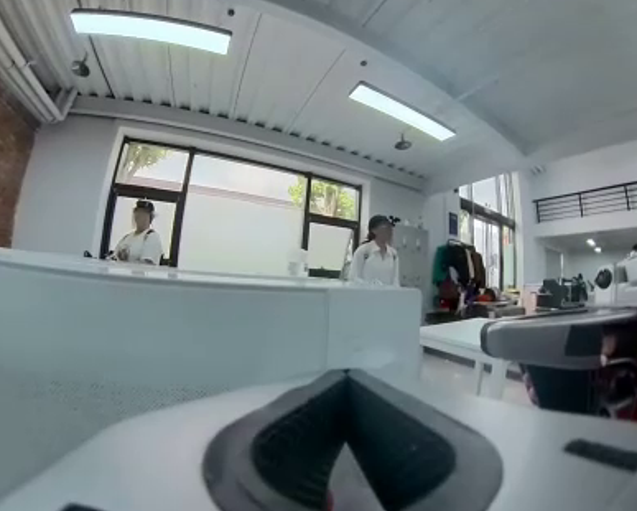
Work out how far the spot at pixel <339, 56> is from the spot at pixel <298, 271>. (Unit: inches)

83.3 in

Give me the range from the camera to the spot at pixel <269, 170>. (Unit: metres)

3.337 m

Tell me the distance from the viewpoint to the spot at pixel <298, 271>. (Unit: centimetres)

270.3 cm

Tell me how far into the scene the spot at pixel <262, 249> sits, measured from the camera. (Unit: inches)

129.7 in

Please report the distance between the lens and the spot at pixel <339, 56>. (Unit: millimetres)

1788 mm

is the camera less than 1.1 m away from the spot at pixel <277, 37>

no

